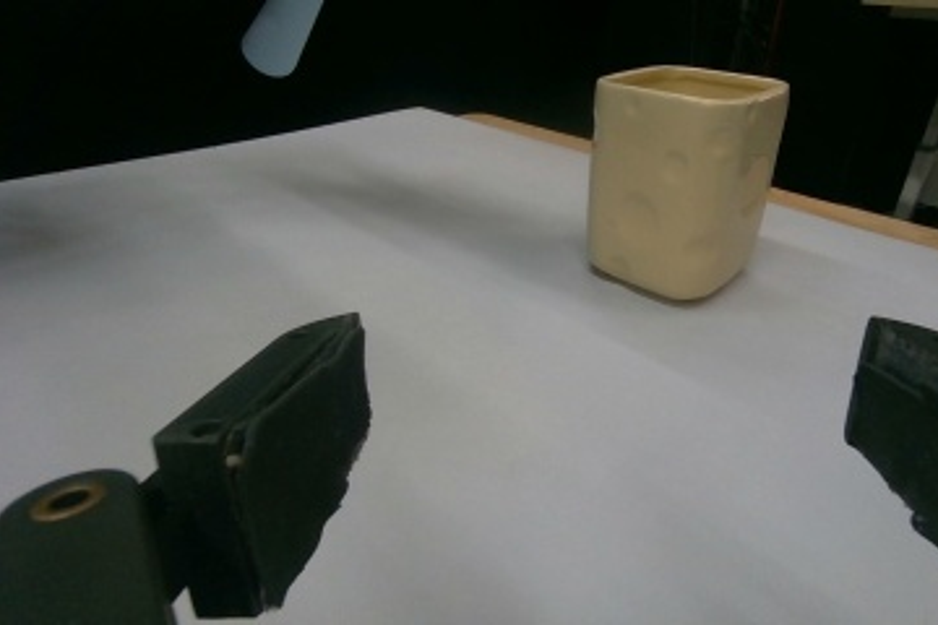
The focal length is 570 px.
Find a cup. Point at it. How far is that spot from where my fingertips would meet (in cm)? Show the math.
Where the fingertips would meet: pixel (593, 344), depth ≈ 11.2 cm
Cup: pixel (686, 178), depth ≈ 27.6 cm
Forward = object depth - fingertip depth = 27.6 - 11.2 = 16.4 cm
Right of the fingertips ≈ 5.8 cm
Down from the fingertips ≈ -7.2 cm
Distance = √(forward² + right² + down²) = √(16.4² + 5.8² + (-7.2)²) = 18.8 cm
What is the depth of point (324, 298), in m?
0.32
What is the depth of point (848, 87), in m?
1.53
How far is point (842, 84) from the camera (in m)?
1.53
